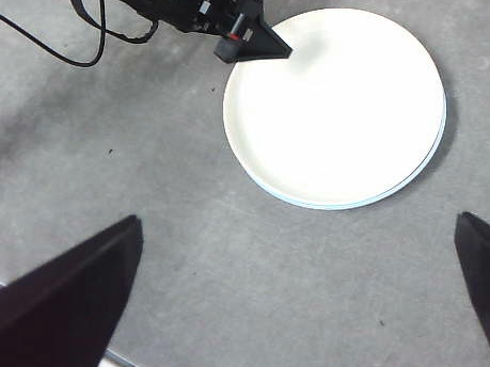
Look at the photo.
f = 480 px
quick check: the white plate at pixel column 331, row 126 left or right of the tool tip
Right, judging by the image.
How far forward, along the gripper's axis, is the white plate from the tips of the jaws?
Still 12.5 inches.
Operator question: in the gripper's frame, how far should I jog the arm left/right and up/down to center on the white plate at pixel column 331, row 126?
The gripper should go 1.2 inches to the right and 4.1 inches down.
